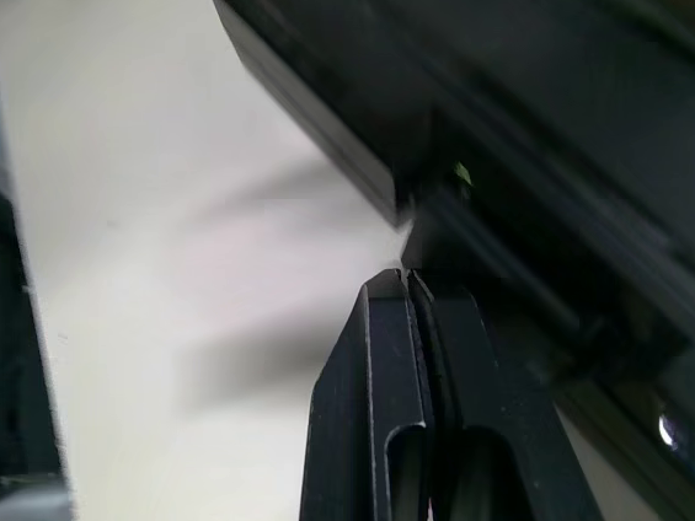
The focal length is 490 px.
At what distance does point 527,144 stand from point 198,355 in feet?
0.292

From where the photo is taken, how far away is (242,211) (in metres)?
0.129

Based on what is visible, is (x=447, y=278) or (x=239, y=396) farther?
(x=239, y=396)

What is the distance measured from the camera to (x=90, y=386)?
12.1 cm

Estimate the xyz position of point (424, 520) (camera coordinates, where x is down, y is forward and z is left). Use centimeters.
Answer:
(3.2, 6.0, -1.0)

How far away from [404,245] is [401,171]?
0.029 meters

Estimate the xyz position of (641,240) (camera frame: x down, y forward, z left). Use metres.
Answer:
(-0.003, 0.070, -0.042)

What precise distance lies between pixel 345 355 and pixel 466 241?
0.027 m

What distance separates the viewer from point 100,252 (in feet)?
0.434

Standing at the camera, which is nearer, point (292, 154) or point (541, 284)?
point (541, 284)

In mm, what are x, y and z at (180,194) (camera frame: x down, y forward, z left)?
(-18, 134, 46)

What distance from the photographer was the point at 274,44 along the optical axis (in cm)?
9.6

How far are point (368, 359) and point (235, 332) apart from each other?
64 mm

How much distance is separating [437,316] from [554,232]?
22 mm

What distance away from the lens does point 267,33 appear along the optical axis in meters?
0.095

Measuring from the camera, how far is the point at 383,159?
8.5cm

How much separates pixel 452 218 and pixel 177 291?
79 millimetres

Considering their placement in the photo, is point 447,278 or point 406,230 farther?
point 406,230

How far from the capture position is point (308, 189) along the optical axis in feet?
0.419

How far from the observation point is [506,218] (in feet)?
0.251

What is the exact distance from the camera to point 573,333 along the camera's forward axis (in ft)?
0.237
